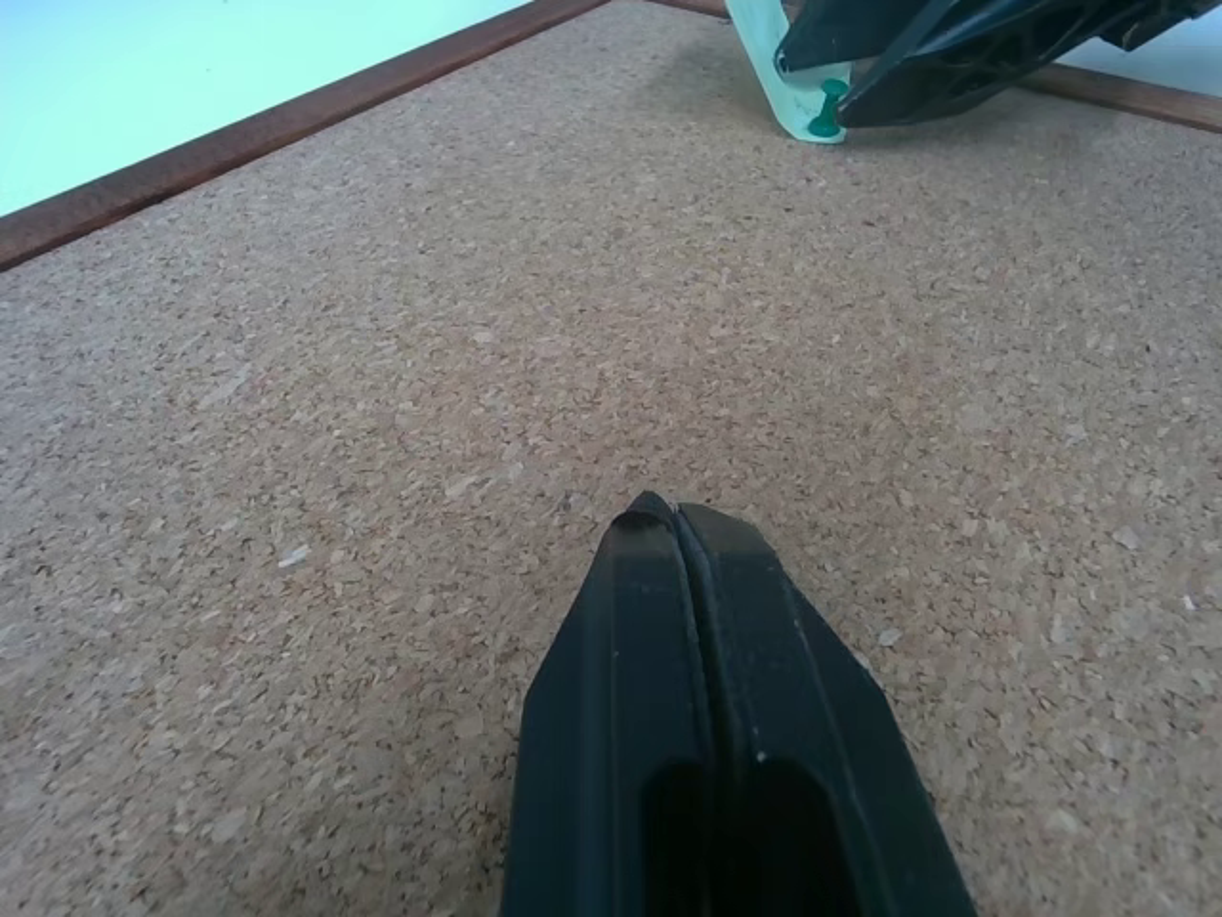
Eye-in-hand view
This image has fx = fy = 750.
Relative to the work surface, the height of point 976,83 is 16 millimeters.
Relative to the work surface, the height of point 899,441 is 0 millimeters.
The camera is 92 millimeters above the work surface.
